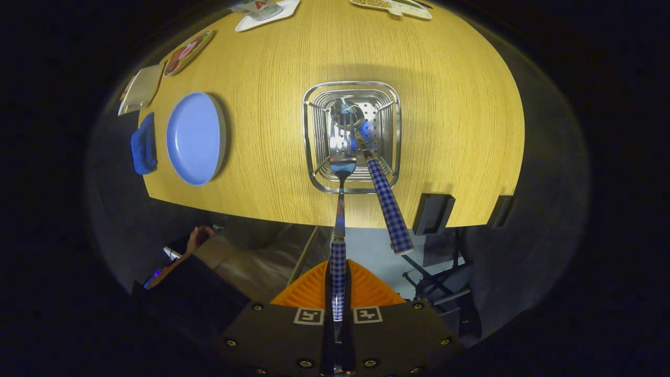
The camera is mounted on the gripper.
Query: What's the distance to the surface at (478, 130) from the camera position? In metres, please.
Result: Looks like 0.174 m.
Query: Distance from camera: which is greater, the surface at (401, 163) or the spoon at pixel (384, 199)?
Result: The surface at (401, 163) is further.
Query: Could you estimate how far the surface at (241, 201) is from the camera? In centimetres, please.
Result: Estimated at 29.1 cm.
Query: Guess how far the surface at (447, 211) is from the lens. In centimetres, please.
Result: Its depth is about 22.4 cm.
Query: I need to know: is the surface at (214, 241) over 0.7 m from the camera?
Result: no
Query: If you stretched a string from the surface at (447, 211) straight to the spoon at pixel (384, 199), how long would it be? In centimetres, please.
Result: Best guess: 17.5 cm.
